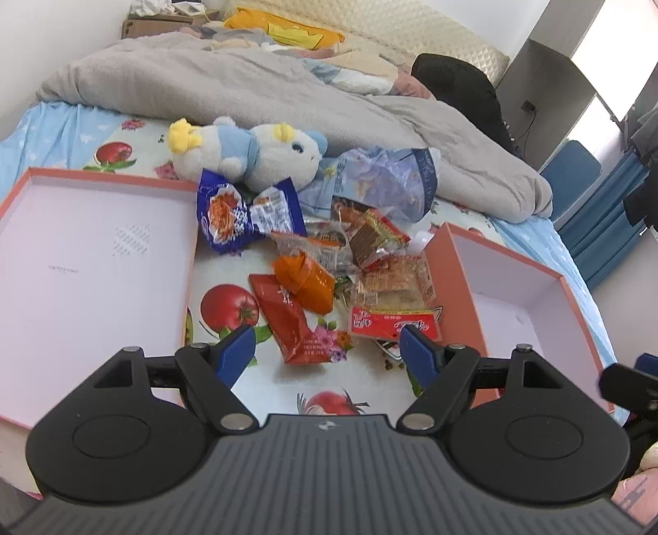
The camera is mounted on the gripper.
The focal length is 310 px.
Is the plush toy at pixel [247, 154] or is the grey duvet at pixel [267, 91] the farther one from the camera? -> The grey duvet
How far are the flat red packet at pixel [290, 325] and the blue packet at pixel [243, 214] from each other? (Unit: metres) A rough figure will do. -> About 0.16 m
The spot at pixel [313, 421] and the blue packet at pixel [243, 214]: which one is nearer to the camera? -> The spot at pixel [313, 421]
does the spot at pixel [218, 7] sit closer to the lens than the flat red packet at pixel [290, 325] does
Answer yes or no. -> No
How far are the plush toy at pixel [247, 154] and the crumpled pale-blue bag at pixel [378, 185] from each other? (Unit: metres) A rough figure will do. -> About 0.22 m
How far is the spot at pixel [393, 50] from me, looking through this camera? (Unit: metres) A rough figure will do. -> About 1.52 m
